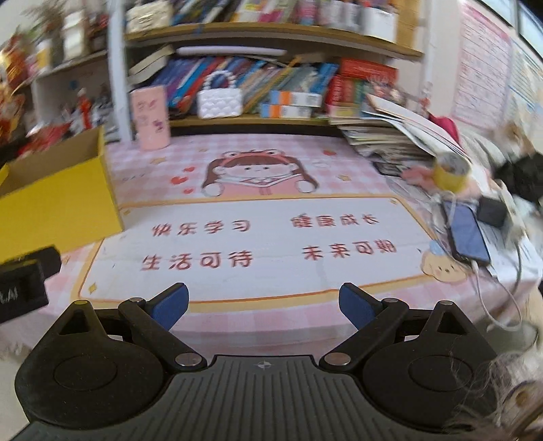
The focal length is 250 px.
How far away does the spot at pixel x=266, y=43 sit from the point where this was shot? 63.4 cm
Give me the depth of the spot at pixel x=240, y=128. 68.9 cm
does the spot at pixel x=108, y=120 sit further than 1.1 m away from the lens no
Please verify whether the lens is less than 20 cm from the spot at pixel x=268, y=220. no
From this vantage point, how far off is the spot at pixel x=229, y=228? 33.8 cm
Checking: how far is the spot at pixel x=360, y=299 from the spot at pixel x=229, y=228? 25.0 cm
